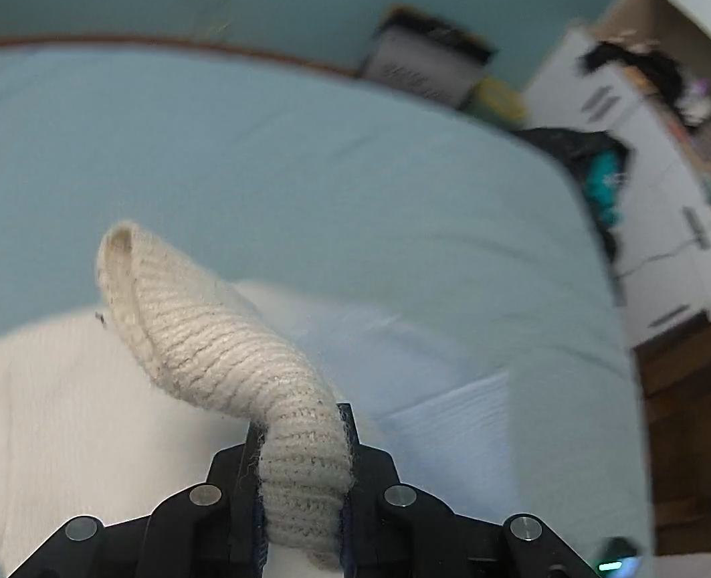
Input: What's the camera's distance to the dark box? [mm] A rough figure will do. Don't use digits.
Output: One thousand two hundred eighty-seven millimetres.
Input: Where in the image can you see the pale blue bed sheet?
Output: 162,144
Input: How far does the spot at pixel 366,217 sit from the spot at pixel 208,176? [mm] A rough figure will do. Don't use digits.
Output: One hundred ninety-eight millimetres.
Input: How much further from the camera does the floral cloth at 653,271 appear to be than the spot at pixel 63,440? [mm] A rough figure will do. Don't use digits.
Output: Floral cloth not visible.
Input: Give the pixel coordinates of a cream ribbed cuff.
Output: 196,324
